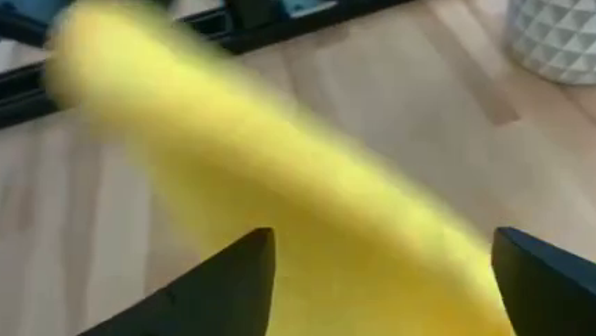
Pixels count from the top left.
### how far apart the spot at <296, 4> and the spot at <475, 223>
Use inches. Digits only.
11.7

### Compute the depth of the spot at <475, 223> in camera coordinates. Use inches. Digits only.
11.6

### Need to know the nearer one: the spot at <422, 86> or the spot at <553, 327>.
spot at <553, 327>

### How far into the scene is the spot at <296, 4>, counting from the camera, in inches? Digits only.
18.5

